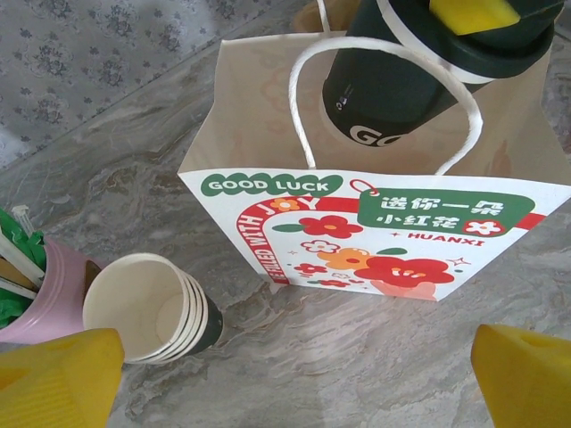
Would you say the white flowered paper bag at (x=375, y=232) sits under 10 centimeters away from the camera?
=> No
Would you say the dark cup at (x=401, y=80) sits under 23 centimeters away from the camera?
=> Yes
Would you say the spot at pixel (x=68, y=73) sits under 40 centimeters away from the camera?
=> No
